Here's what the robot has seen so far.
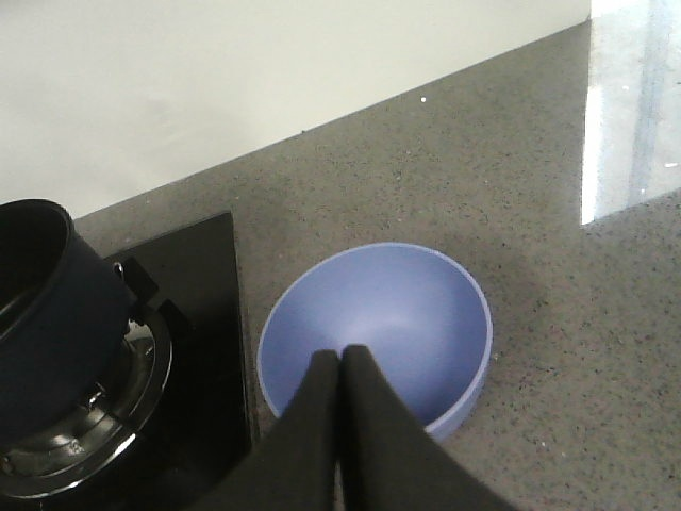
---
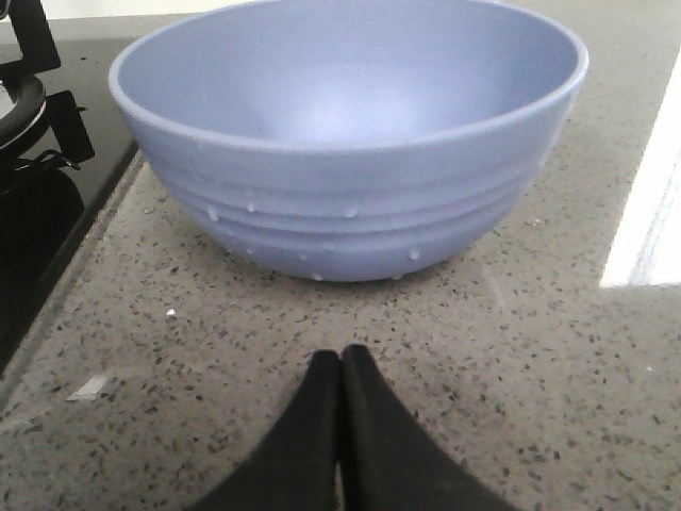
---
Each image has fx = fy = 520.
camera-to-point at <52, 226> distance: 219mm
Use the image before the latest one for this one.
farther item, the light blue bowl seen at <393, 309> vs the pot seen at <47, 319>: the light blue bowl
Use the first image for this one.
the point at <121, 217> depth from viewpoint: 623mm
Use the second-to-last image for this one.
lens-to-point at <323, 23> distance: 575mm
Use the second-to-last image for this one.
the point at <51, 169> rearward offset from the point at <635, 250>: 203mm
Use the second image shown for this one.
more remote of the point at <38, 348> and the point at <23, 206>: the point at <23, 206>
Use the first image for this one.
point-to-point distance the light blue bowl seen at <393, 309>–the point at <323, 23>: 347mm
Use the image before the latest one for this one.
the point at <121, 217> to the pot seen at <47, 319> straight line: 315mm
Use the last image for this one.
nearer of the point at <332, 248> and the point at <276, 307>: the point at <332, 248>
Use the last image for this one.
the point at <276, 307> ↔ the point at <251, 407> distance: 41mm
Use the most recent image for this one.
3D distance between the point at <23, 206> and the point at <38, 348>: 90mm
